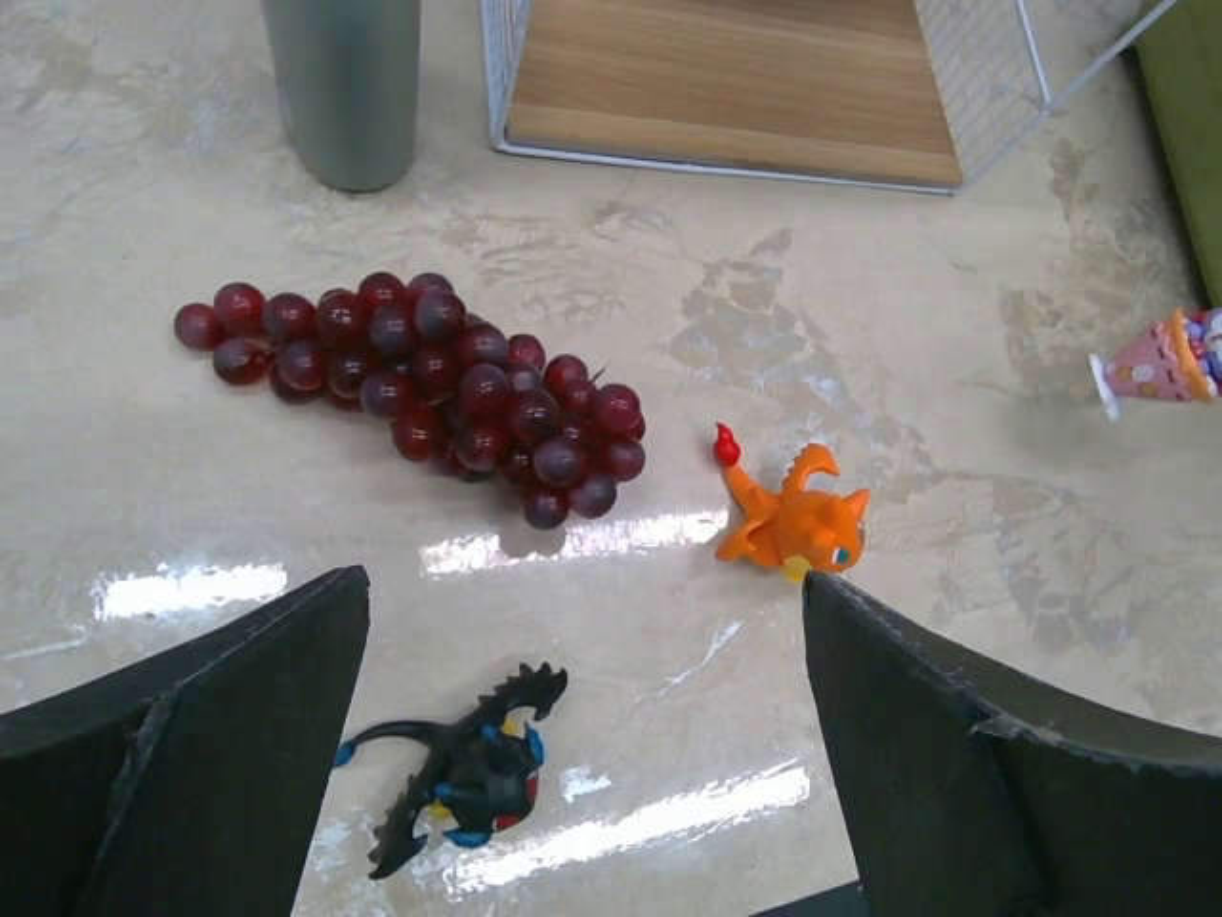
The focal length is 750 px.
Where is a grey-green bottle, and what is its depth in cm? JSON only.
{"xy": [346, 56], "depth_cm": 28.4}
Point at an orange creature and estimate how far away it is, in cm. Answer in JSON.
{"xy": [799, 530], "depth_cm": 32.5}
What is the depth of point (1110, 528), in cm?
44.1
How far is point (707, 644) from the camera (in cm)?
35.0
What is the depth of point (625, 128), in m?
0.404
